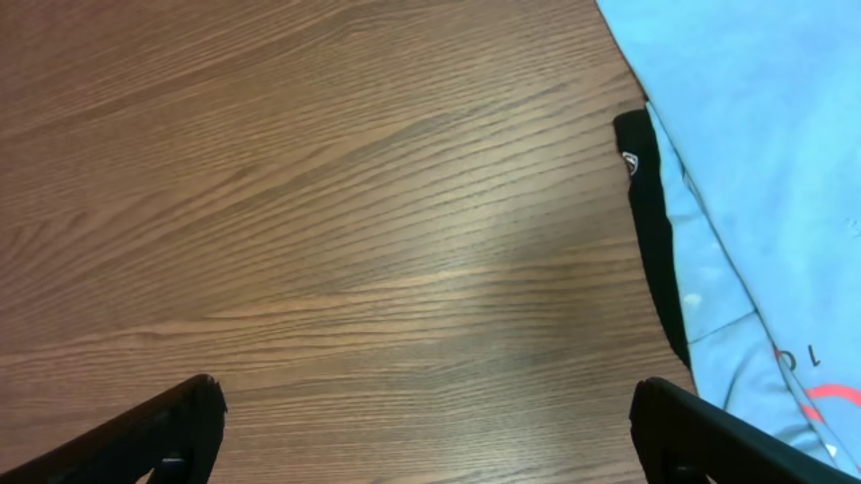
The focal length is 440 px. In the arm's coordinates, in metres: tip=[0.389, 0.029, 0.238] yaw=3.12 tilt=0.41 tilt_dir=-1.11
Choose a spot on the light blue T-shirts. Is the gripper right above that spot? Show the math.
Light blue T-shirts: pixel (772, 148)
Going straight down, the gripper lands at: (490, 264)
Error right in the picture ≈ 0.175 m
Error up in the picture ≈ 0.081 m
Picture right, in the arm's axes = (cos(yaw), sin(yaw)) = (cos(3.12), sin(3.12)) = (-1.000, 0.022)
Picture up, in the arm's axes = (-sin(yaw), cos(yaw)) = (-0.022, -1.000)
Move = error right × picture right + error up × picture up = 0.175 × (-1.000, 0.022) + 0.081 × (-0.022, -1.000) = (-0.177, -0.077) m
Goal = tip + move = (0.389, 0.029) + (-0.177, -0.077) = (0.212, -0.048) m
Length of the move = √((-0.177)² + (-0.077)²) = 0.193 m
Lined up (within 0.02 m)? 0.193 ≥ 0.02, so no
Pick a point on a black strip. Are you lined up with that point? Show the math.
Black strip: pixel (654, 230)
Going straight down, the gripper lands at: (490, 264)
Error right in the picture ≈ 0.113 m
Error up in the picture ≈ 0.027 m
Picture right, in the arm's axes = (cos(yaw), sin(yaw)) = (cos(3.12), sin(3.12)) = (-1.000, 0.022)
Picture up, in the arm's axes = (-sin(yaw), cos(yaw)) = (-0.022, -1.000)
Move = error right × picture right + error up × picture up = 0.113 × (-1.000, 0.022) + 0.027 × (-0.022, -1.000) = (-0.114, -0.025) m
Goal = tip + move = (0.389, 0.029) + (-0.114, -0.025) = (0.275, 0.004) m
Length of the move = √((-0.114)² + (-0.025)²) = 0.117 m
Lined up (within 0.02 m)? 0.117 ≥ 0.02, so no
